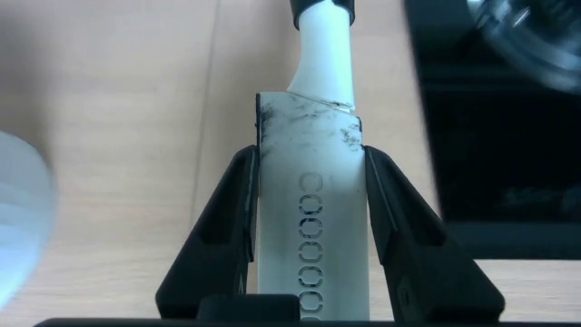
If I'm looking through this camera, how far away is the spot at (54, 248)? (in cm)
22.9

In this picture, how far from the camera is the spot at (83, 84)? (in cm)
29.1

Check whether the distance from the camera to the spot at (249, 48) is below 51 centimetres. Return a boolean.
True

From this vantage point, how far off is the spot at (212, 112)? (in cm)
27.5

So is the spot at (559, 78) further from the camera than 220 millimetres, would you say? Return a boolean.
True

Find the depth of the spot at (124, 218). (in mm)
237

